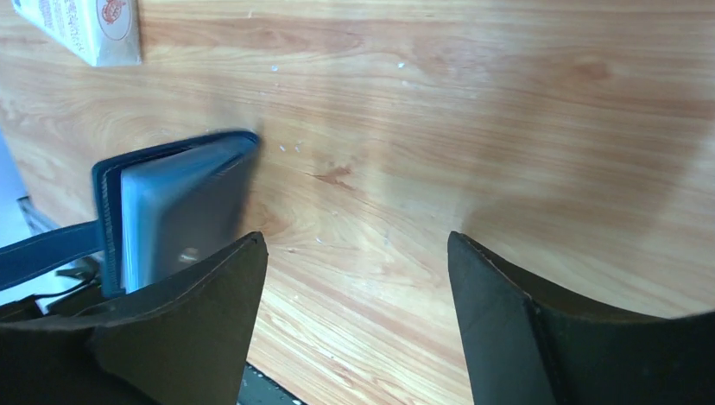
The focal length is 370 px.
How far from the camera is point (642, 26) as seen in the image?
0.097m

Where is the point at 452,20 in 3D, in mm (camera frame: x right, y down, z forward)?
(32, -61, 124)

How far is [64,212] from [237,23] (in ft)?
1.504

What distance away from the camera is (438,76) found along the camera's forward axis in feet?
0.438

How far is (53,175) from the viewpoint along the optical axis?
452 millimetres

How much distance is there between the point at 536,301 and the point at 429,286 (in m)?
0.097

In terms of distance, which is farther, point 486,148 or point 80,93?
point 80,93

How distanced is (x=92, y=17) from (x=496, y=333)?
255mm

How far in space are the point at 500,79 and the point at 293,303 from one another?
0.188 meters

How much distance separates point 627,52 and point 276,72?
0.138m

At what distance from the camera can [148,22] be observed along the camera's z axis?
22.1 cm

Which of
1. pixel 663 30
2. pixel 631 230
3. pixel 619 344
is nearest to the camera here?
pixel 619 344

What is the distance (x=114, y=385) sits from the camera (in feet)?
0.198

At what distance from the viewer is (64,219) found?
0.496 m

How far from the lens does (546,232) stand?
13.2 centimetres

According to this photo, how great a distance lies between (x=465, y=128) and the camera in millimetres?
135

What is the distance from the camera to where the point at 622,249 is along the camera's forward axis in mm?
120

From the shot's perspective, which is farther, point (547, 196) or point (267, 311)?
point (267, 311)

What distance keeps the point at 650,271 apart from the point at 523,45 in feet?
0.271

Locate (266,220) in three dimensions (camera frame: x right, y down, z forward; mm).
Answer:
(-56, 11, 228)

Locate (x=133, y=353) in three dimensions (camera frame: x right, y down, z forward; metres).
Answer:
(-0.038, 0.026, 0.062)

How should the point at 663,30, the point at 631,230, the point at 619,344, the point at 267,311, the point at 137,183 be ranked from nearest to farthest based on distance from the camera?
the point at 619,344, the point at 663,30, the point at 631,230, the point at 137,183, the point at 267,311

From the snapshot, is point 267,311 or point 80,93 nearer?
point 267,311
